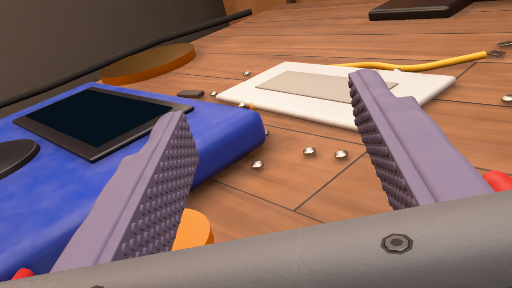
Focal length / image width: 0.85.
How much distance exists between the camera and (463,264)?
0.060 metres

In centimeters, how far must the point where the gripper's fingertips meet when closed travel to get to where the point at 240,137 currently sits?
35.9

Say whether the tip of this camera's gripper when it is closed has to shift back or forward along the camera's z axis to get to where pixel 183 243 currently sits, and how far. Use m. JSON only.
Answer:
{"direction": "forward", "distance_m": 0.148}

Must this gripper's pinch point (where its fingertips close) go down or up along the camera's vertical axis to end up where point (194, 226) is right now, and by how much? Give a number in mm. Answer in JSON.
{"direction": "down", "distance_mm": 77}

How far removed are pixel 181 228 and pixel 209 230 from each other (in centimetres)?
2.6

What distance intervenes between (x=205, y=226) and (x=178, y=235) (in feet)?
0.072

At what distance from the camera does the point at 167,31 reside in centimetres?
216.7

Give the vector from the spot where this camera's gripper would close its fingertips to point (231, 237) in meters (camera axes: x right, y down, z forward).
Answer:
(-0.030, 0.102, 0.241)

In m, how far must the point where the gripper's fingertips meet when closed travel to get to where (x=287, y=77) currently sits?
0.601

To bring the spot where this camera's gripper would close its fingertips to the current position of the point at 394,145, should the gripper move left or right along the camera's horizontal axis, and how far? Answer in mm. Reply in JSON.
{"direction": "right", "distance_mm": 30}

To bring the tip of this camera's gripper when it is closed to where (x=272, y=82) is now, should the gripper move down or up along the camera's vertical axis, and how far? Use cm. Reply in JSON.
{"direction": "up", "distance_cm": 9.7}

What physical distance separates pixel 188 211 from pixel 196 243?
0.158 feet

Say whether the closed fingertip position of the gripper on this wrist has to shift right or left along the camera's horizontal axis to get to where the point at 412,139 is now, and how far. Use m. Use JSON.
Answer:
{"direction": "right", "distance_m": 0.035}

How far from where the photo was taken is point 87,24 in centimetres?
190.6

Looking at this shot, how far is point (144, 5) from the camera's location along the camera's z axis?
6.773 ft

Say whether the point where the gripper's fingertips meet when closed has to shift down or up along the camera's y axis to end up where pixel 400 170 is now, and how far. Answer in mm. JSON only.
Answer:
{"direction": "down", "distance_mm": 17}

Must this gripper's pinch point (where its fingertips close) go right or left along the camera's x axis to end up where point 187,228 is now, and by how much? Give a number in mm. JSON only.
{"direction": "left", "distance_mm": 60}

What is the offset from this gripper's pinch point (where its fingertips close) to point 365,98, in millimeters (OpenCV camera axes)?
(31, -4, -37)

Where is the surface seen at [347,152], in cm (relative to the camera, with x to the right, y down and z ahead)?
(10.5, 1.0, 50.5)

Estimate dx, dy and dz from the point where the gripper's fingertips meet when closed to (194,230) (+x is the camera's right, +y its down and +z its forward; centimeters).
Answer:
(-5.4, 7.9, 16.0)
